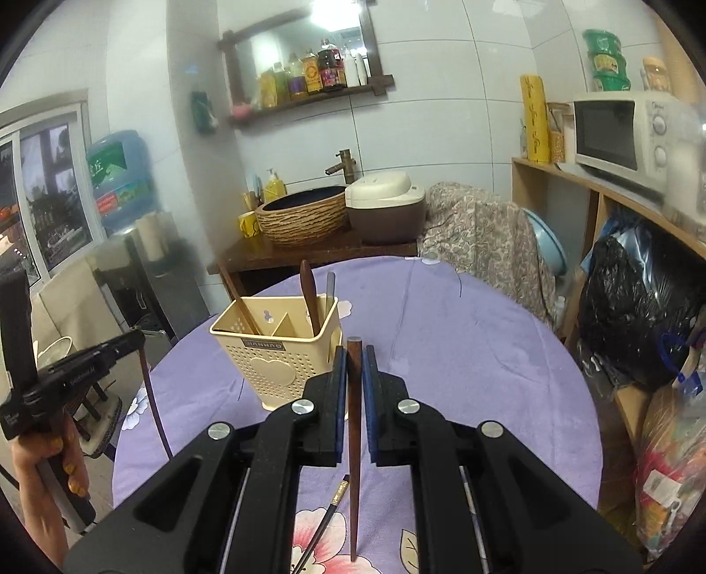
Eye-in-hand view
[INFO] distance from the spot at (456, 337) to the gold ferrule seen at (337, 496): 29.4 cm
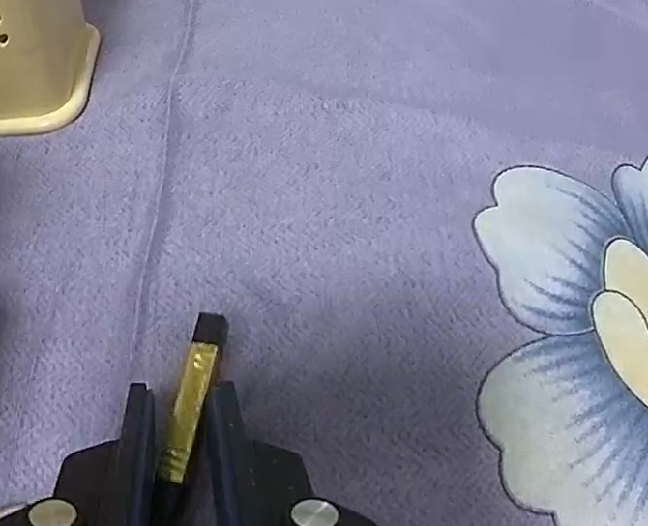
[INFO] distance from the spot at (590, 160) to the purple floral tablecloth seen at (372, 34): 9.2 cm
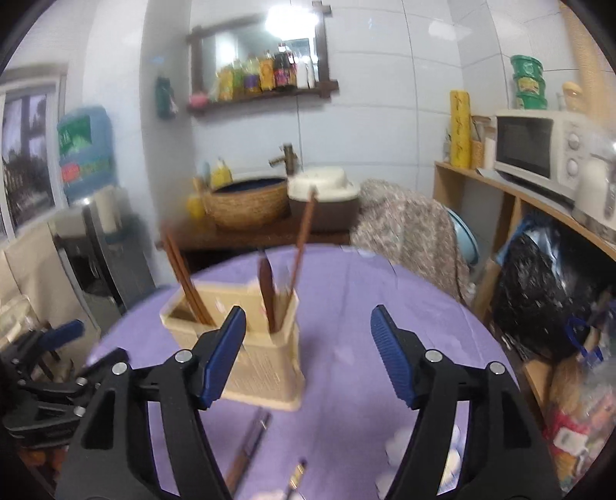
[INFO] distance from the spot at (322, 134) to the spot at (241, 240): 65.7 cm
